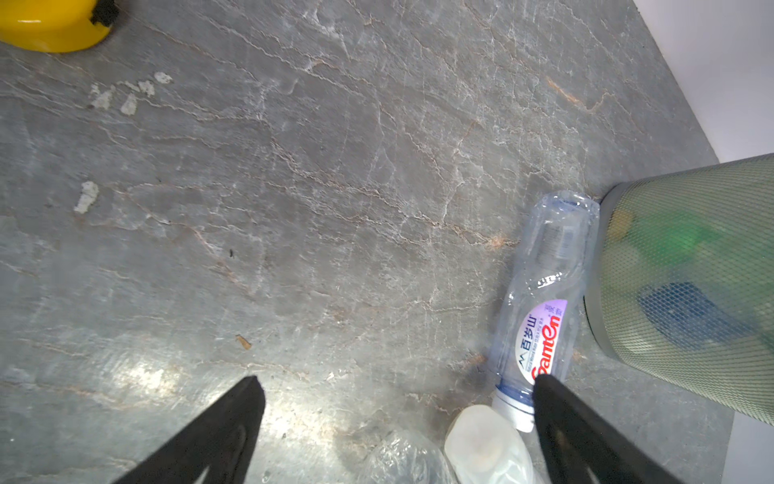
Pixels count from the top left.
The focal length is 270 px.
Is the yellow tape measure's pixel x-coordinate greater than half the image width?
No
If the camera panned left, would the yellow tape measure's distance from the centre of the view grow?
No
